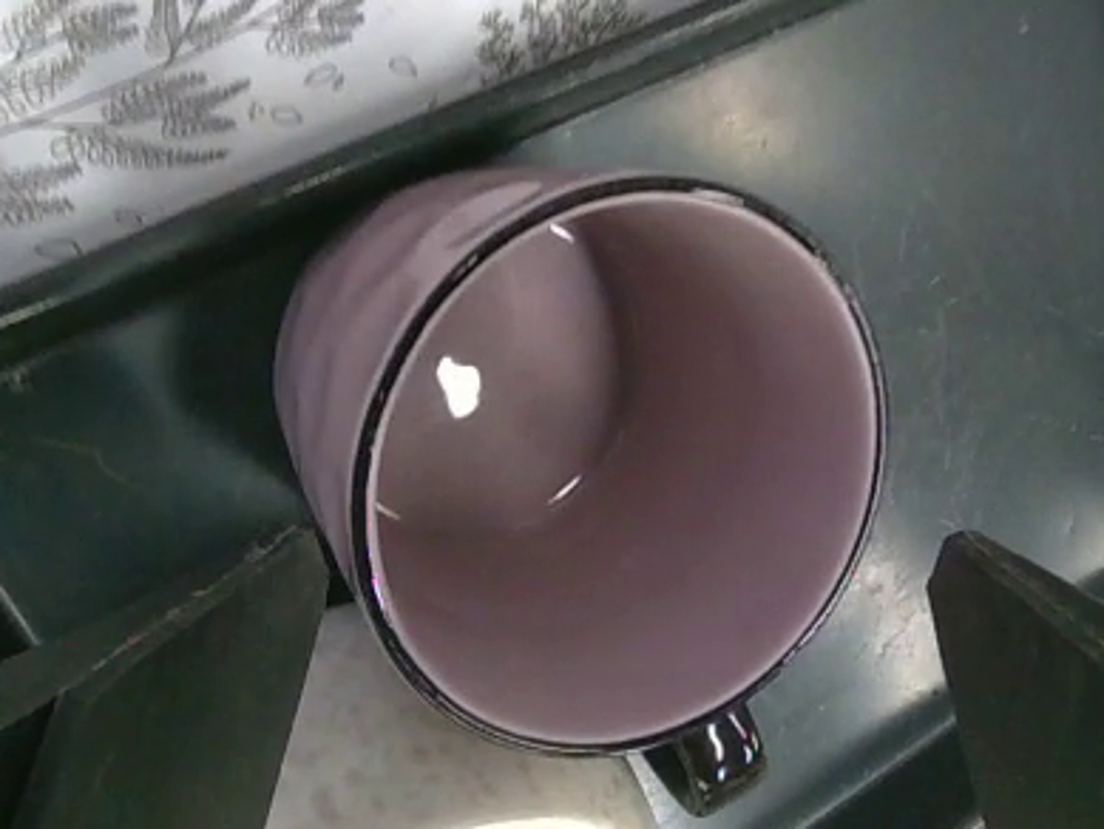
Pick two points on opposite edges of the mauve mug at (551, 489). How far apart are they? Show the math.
Physical size ~ 8.2 cm
Endpoints: (465, 720), (668, 178)
Apparent size = sqrt((668 - 465)**2 + (720 - 178)**2) = 579 px
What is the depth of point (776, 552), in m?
0.193
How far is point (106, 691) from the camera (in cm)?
9.2
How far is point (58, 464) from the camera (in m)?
0.203
